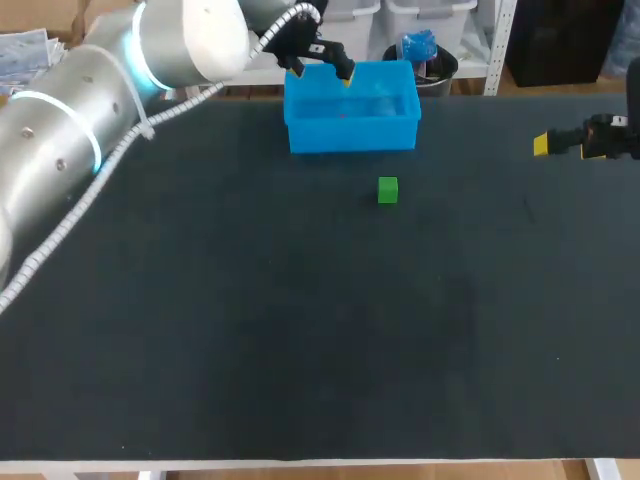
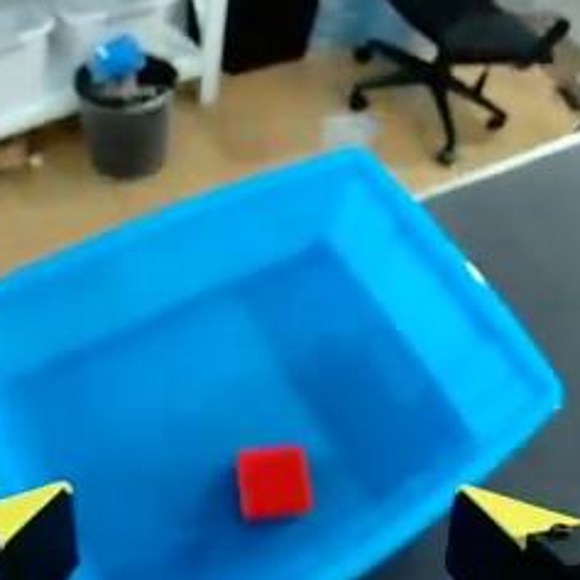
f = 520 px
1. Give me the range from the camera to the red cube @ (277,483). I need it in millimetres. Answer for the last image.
213
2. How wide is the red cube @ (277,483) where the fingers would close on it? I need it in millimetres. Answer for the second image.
33
